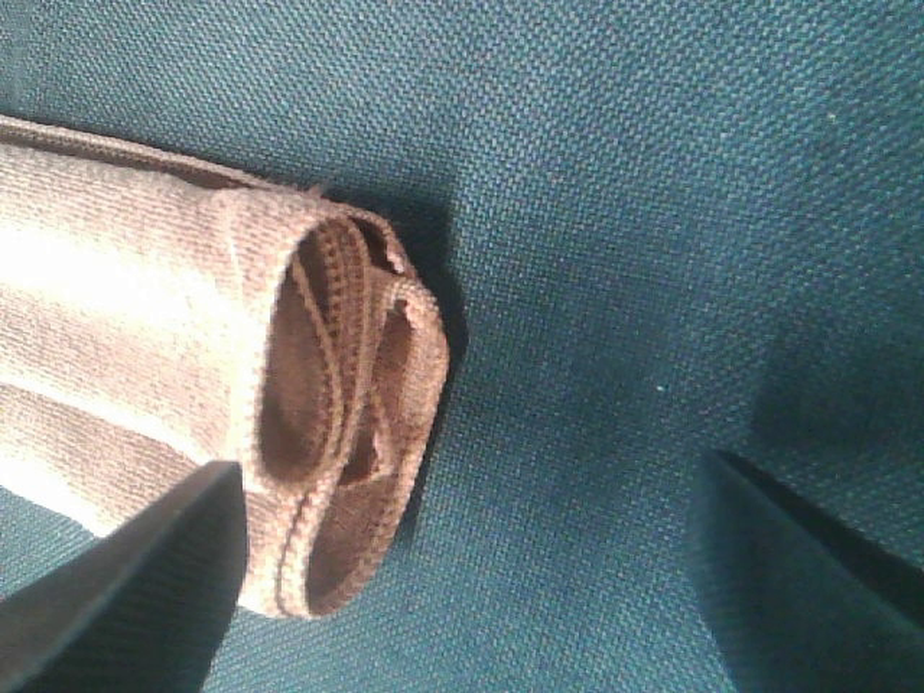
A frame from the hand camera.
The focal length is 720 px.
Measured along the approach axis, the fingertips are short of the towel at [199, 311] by 24 mm.
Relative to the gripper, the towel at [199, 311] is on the left.
